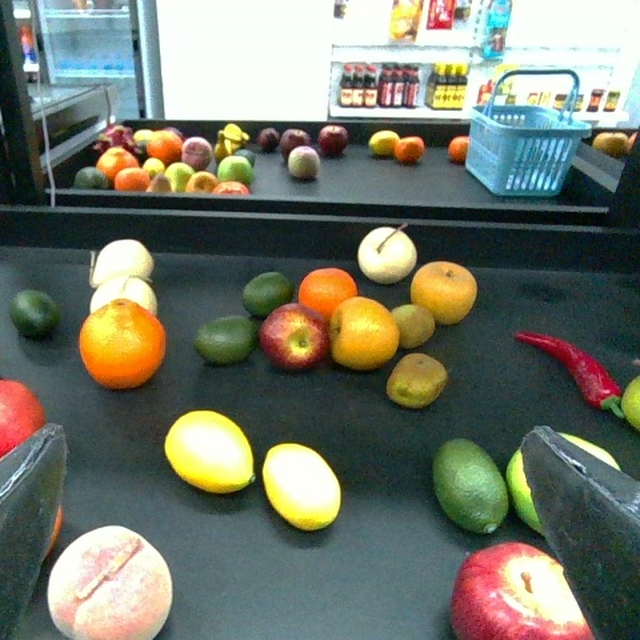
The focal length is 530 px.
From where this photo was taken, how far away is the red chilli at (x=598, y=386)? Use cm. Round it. 60cm.
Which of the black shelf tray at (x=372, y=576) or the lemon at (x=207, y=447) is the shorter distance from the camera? The black shelf tray.
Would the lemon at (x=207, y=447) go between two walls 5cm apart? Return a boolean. False
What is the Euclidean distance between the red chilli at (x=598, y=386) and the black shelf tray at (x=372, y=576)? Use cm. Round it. 38cm.
